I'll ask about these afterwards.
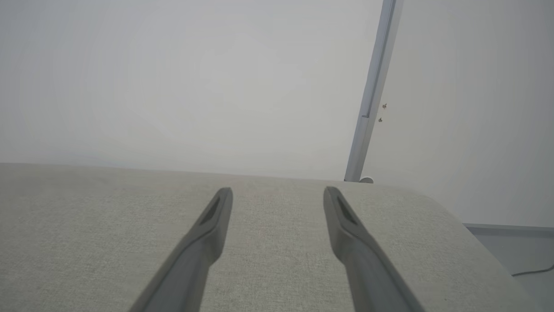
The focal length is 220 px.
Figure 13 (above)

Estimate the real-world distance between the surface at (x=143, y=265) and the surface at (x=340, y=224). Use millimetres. 259
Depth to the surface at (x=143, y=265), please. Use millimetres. 245
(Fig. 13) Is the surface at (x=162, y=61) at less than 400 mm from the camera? no
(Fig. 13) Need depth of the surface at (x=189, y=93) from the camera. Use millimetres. 536
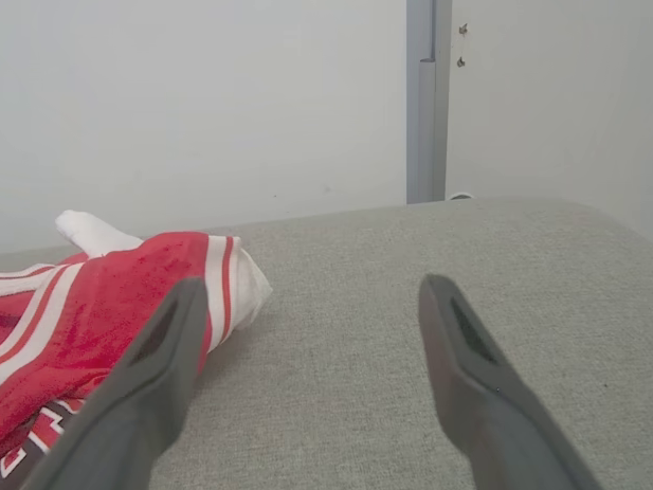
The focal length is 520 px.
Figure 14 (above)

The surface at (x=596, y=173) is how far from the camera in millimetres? 720
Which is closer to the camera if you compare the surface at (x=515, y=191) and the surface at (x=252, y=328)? surface at (x=252, y=328)
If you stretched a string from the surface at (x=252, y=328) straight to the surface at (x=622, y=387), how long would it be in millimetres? 205
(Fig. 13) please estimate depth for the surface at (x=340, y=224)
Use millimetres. 80
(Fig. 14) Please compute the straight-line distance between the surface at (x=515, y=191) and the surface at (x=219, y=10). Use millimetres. 448
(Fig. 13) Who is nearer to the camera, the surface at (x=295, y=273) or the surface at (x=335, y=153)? surface at (x=295, y=273)
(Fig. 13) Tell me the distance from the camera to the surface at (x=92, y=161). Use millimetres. 595
